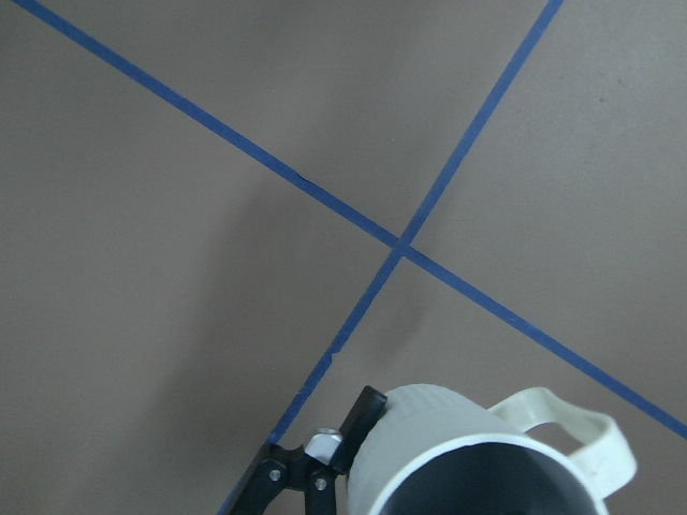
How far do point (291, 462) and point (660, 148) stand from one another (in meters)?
0.381

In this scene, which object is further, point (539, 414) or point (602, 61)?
point (602, 61)

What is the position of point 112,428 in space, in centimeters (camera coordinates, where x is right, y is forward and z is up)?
(-18.5, 39.8, -13.4)

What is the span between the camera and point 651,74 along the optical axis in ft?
1.306

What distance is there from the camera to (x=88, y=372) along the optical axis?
0.396m

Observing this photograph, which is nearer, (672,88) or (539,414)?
(539,414)

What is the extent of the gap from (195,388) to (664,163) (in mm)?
419

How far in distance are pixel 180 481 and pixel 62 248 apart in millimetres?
208

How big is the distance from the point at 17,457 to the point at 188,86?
0.325 m

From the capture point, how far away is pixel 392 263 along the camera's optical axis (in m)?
0.399

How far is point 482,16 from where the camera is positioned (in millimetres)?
391

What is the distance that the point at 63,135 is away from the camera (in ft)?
1.266

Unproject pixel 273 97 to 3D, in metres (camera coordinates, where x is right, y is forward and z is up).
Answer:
(-0.055, 0.390, 0.128)

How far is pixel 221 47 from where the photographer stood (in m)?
0.386

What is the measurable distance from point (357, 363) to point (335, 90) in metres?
0.217

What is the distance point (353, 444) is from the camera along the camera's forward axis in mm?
206

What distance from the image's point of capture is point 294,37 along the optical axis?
38.8 cm

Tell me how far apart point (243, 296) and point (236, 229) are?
5.4 centimetres

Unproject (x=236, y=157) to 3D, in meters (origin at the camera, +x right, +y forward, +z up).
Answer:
(-0.084, 0.391, 0.081)

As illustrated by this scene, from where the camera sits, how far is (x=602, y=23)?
0.395 meters

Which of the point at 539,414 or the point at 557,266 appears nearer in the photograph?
the point at 539,414
